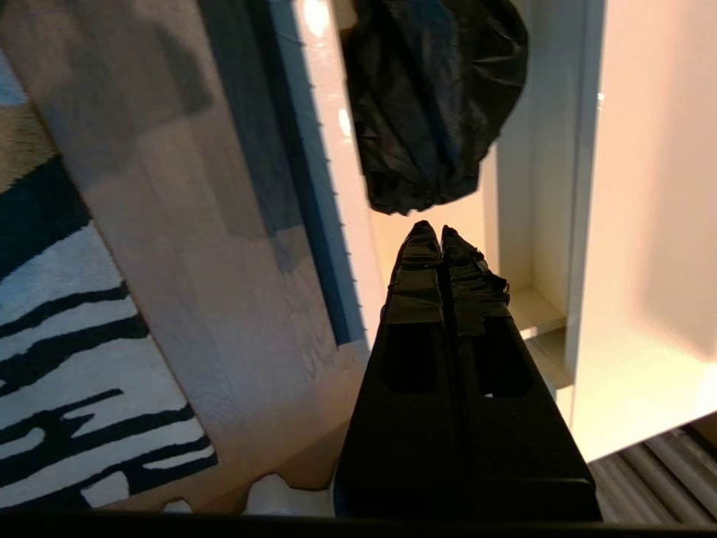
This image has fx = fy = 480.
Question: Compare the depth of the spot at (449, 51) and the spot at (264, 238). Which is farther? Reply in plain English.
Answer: Farther: the spot at (264, 238)

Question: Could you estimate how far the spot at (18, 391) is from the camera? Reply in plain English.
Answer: That's 743 millimeters.

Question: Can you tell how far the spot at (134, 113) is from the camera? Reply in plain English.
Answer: Its depth is about 622 millimeters.

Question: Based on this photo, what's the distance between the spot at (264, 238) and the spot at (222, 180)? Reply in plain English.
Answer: 105 millimeters or so.

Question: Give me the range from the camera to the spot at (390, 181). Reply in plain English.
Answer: 351 millimeters or so.

